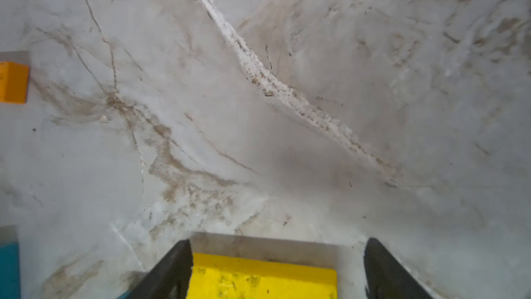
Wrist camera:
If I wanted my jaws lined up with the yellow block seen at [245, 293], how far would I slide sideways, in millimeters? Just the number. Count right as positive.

-18

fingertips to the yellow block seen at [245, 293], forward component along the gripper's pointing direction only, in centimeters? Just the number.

0.7

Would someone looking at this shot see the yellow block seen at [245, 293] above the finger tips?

no

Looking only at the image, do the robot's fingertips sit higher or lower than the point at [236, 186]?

lower

